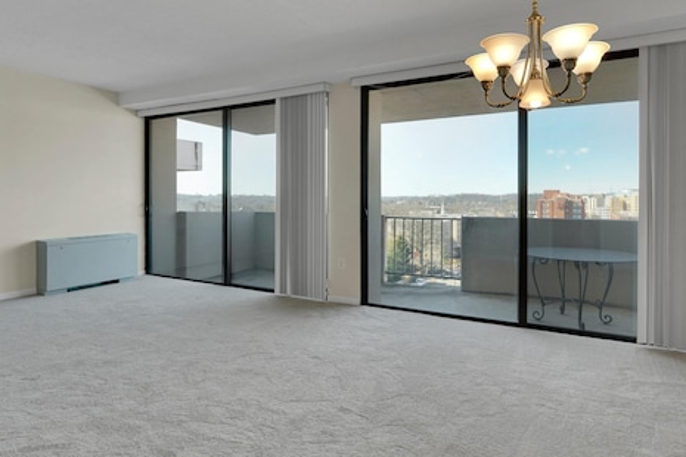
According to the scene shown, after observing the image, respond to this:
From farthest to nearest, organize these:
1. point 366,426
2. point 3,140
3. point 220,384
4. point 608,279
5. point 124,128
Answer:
point 124,128, point 3,140, point 608,279, point 220,384, point 366,426

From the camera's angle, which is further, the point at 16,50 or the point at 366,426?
the point at 16,50

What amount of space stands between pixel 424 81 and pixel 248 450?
3.57 m

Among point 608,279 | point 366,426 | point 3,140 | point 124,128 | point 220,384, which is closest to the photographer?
point 366,426

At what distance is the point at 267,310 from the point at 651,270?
3361 mm

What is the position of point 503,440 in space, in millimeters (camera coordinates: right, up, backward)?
(760, -995, -2163)

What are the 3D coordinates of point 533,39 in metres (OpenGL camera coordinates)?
(0.89, 0.89, -2.04)

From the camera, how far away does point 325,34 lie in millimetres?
3888

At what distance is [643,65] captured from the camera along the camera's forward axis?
3.34 m

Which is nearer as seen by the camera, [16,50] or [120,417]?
[120,417]

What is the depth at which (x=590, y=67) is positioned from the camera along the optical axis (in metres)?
2.02

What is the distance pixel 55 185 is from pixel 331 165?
132 inches

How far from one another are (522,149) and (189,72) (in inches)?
148

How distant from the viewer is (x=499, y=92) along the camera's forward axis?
401cm

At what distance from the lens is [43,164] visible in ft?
17.1

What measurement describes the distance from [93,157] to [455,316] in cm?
487

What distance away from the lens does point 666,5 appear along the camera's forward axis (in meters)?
2.94

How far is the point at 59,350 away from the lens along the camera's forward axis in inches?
134

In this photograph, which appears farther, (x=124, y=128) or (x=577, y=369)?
(x=124, y=128)

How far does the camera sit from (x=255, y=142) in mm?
5535

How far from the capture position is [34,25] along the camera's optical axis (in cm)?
364

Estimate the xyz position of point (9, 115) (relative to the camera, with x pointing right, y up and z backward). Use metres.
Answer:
(-3.68, 1.25, -4.89)

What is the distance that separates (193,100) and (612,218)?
4903 millimetres
